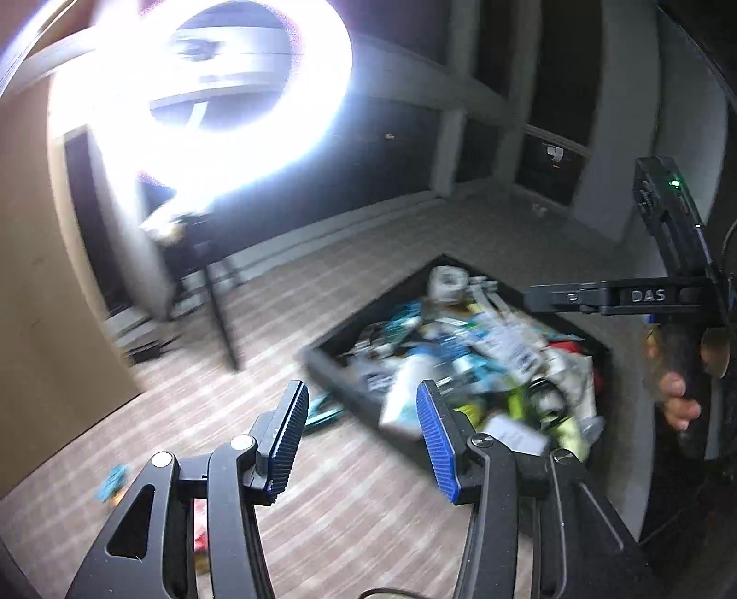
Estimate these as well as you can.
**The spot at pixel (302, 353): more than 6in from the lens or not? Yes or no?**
yes

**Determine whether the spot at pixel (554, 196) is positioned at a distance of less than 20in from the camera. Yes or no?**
no

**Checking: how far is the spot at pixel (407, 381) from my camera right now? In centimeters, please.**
25.6cm

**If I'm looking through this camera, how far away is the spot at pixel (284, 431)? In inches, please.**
3.2in

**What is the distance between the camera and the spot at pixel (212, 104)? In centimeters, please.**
21.8cm

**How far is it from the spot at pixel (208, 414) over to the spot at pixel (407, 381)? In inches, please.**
8.3in

